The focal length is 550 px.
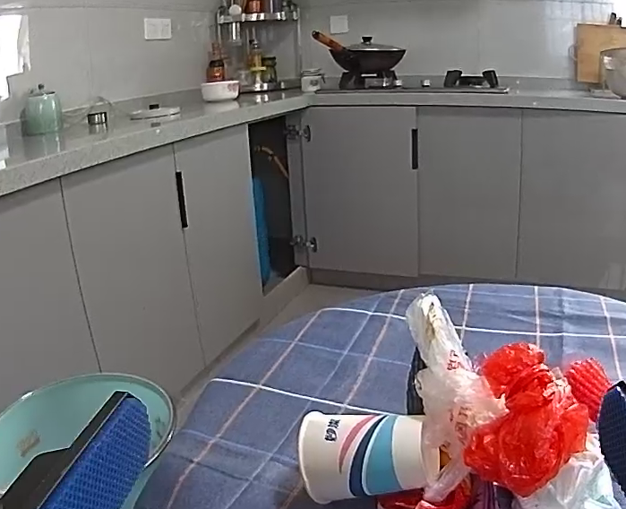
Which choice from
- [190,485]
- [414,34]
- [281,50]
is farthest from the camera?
[281,50]

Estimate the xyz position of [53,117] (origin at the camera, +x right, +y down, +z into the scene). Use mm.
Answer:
(-782, -396, 1492)

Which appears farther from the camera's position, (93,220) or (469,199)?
(469,199)

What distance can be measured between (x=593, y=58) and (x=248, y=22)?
1.60 metres

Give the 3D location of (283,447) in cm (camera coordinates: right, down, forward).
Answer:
(-2.7, 16.4, 45.4)

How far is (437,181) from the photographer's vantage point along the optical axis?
1997 millimetres

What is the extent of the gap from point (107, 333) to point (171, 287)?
0.27 metres

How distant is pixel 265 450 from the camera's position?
0.45 meters

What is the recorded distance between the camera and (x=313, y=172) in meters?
2.16

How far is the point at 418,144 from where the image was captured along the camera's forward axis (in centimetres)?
197.7

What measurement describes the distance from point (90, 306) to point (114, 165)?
310 mm

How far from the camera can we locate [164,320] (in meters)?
1.39

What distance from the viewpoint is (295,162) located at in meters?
2.17

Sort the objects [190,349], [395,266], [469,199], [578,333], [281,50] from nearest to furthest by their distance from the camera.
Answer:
[578,333] < [190,349] < [469,199] < [395,266] < [281,50]

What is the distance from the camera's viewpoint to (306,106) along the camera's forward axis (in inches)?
81.76

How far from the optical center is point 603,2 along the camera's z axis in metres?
2.01

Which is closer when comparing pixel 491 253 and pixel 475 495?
pixel 475 495

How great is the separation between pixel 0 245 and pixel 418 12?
2.08m

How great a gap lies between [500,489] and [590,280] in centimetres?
181.2

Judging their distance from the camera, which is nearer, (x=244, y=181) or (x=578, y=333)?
(x=578, y=333)

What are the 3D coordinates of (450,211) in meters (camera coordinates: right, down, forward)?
(0.512, -0.161, 2.017)

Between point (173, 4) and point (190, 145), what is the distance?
105.8 cm

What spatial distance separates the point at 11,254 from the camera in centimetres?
91.4
